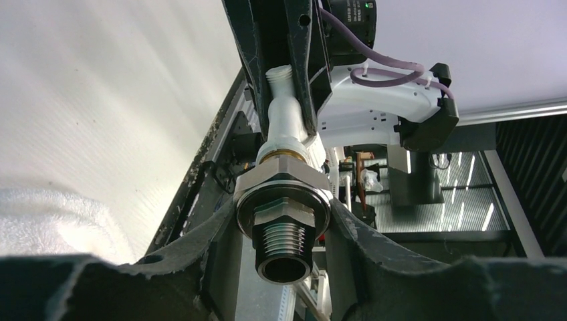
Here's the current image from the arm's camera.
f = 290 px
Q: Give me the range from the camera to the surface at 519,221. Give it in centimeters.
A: About 363 cm
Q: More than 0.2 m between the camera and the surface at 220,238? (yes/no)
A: No
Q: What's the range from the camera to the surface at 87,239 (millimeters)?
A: About 246 mm
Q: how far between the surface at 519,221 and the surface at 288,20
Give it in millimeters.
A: About 4591 mm
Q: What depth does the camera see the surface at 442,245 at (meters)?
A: About 3.91 m
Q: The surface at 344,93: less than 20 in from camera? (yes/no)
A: Yes
